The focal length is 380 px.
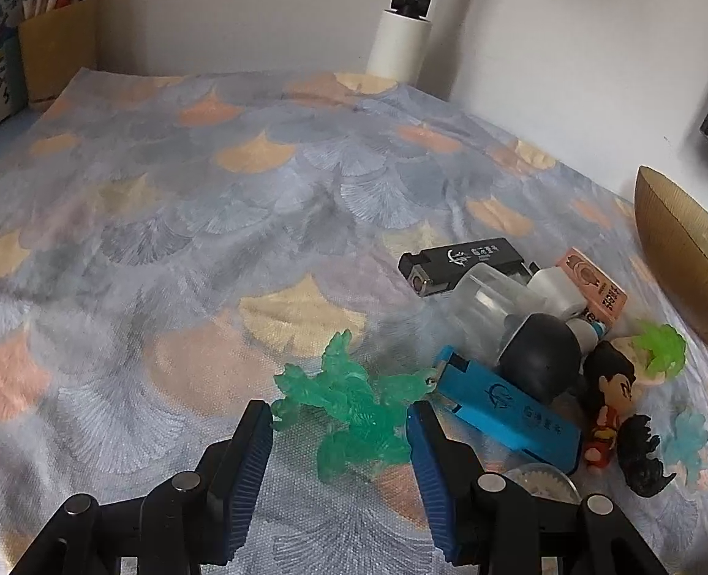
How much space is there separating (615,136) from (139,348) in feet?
1.723

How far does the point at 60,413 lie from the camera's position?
0.104 m

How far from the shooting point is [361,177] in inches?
9.40

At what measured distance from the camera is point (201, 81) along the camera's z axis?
0.968 feet

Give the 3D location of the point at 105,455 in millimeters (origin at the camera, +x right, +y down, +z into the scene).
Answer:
(-87, 58, 101)

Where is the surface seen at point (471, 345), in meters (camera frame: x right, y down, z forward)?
(0.057, 0.028, 0.175)

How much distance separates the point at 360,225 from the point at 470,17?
0.947ft

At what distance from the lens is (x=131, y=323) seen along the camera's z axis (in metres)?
0.140

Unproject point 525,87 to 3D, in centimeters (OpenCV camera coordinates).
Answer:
(19.5, -22.8, 35.0)

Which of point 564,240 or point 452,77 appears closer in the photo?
point 564,240

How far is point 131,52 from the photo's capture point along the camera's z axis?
330 millimetres

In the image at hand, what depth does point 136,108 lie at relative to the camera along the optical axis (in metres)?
0.276

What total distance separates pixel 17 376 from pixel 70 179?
156 millimetres

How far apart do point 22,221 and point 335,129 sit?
23.0 cm

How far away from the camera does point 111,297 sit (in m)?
0.145

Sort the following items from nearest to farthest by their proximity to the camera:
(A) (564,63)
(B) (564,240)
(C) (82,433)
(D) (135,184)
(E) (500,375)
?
(C) (82,433)
(E) (500,375)
(D) (135,184)
(B) (564,240)
(A) (564,63)

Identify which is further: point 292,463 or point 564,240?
point 564,240

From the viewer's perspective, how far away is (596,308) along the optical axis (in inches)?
7.67

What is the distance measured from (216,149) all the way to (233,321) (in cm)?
15.4

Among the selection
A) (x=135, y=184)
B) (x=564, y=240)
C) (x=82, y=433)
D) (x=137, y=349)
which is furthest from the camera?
(x=564, y=240)

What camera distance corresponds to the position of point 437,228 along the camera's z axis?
0.770ft

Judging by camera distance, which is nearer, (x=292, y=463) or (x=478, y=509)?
(x=478, y=509)

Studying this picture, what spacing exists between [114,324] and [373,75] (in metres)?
0.283
